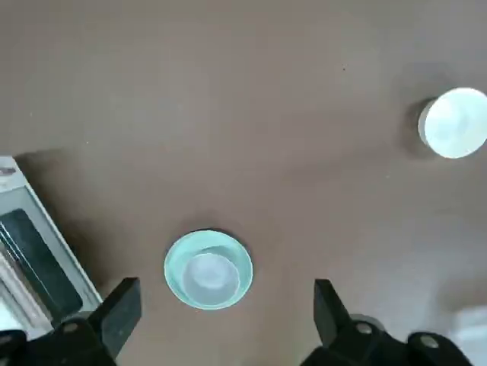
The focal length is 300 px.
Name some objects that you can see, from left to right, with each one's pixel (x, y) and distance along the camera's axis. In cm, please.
- mint green bowl: [194, 243]; 62.1 cm
- white cup: [209, 278]; 64.1 cm
- white cup: [453, 124]; 55.7 cm

